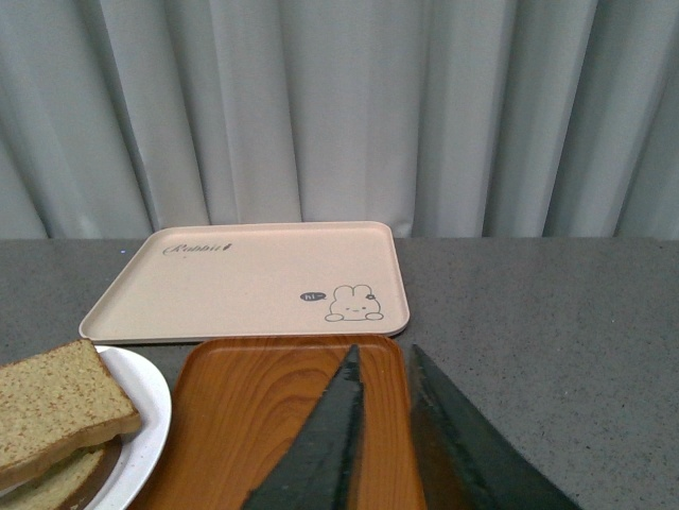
Query: how far away is point column 96, row 84 from the camera in this shot
In mm, please. A rough figure will do. Say it as you would aloud.
Result: five hundred sixty-six millimetres
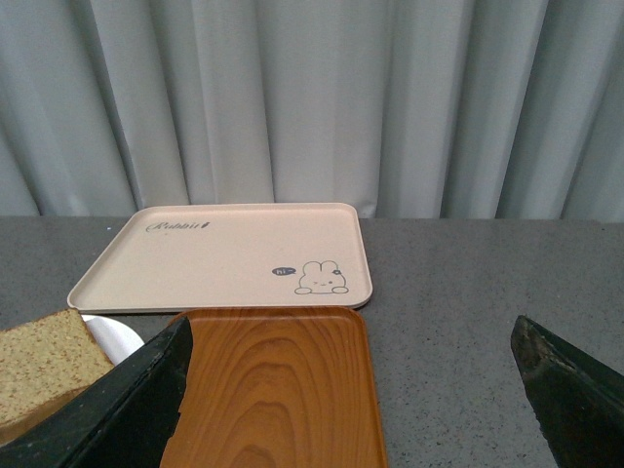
Query: how far away is point column 567, row 277 from the camera in this shot
In mm, please. A rough figure will do. Say it as you would aloud.
Result: five hundred twelve millimetres
